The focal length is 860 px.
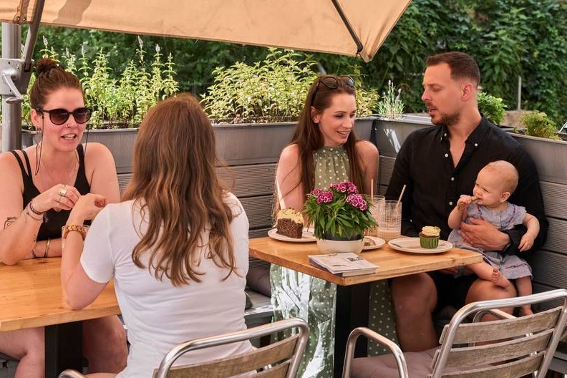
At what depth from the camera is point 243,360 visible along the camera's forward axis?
2.25 m

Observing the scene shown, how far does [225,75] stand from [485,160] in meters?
1.89

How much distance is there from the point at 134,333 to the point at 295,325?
1.46 ft

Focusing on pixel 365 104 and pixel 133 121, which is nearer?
pixel 133 121

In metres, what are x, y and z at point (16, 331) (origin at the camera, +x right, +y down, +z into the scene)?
(-0.90, 0.48, 2.92)

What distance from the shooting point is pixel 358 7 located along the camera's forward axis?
3960 millimetres

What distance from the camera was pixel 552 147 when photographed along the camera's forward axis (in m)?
4.05

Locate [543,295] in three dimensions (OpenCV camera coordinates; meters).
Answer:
(0.80, 0.33, 2.64)

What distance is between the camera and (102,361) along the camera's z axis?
321 centimetres

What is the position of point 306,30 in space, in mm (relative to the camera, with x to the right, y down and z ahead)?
(106, -723, 3943)

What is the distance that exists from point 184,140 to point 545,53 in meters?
11.3

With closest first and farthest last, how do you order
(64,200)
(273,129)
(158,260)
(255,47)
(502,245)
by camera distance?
(158,260), (64,200), (502,245), (273,129), (255,47)

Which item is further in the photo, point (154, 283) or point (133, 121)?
point (133, 121)

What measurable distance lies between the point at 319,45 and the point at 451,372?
1.86 meters

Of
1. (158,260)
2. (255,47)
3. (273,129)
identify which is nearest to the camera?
(158,260)

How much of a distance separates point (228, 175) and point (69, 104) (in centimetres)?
141

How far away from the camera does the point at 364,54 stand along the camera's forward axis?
13.3 ft

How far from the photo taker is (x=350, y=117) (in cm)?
425

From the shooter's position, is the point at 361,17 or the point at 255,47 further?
the point at 255,47

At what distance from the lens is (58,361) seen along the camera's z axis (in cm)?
269

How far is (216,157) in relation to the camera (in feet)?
8.24

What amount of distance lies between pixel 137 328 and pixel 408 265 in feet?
3.83

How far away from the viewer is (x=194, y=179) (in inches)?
95.5
